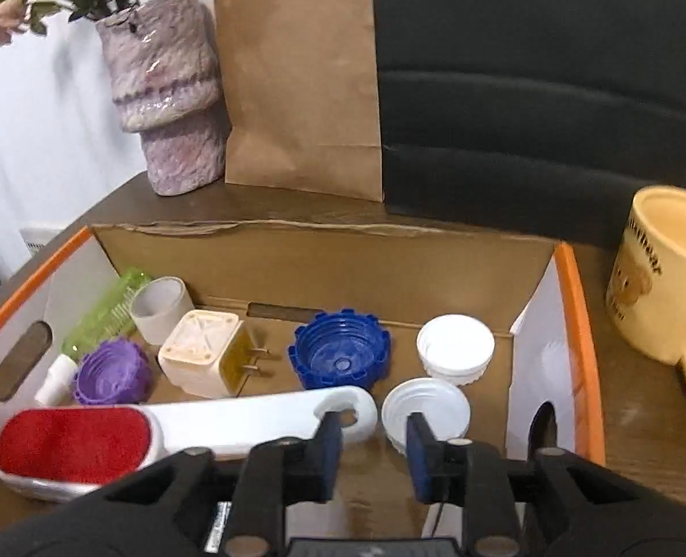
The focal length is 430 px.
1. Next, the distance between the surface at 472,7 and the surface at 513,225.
18.1 cm
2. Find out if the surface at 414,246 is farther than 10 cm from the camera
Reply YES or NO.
YES
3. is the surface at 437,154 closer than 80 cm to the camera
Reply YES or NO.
YES
